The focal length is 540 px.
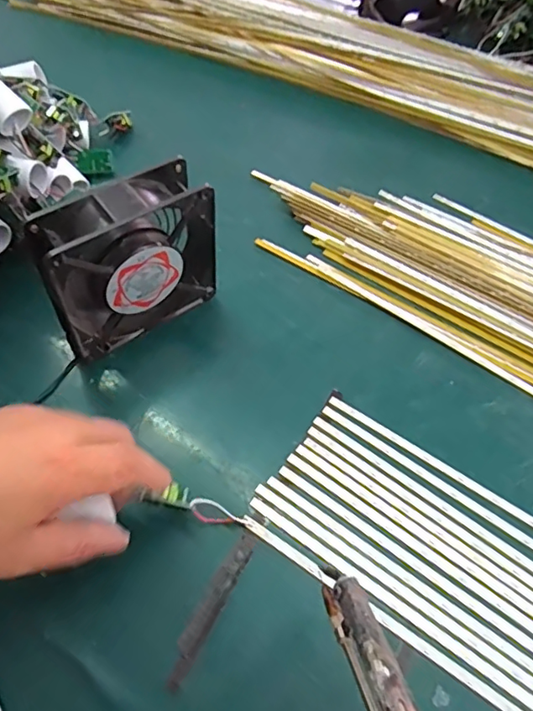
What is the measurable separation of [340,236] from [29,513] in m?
0.34

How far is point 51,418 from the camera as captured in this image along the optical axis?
277 mm

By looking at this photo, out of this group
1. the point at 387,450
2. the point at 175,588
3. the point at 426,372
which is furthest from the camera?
the point at 426,372

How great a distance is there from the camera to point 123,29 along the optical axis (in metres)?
0.66

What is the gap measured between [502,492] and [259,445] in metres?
0.17

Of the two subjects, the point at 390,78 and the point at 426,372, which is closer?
the point at 426,372

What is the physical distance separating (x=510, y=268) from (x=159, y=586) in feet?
1.23

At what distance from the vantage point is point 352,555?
1.133 feet

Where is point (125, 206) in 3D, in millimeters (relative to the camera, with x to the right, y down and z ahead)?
(-88, -93, 329)

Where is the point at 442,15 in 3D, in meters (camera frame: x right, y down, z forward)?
(0.232, -0.448, 0.698)

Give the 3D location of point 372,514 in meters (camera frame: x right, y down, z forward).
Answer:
(0.069, 0.104, 0.362)

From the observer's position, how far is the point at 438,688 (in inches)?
12.35

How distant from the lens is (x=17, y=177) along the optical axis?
0.39 m

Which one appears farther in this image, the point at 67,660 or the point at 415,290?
the point at 415,290

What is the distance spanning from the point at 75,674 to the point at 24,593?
2.13 inches

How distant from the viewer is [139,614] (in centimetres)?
32.8

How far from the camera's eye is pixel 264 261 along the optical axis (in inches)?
18.53

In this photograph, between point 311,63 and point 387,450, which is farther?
point 311,63

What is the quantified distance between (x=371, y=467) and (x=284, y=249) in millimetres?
206

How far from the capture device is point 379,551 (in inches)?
13.84

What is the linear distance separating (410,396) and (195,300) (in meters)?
0.18

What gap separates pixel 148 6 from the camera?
0.66m

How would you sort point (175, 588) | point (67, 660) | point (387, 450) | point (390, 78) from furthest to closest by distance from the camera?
point (390, 78) → point (387, 450) → point (175, 588) → point (67, 660)
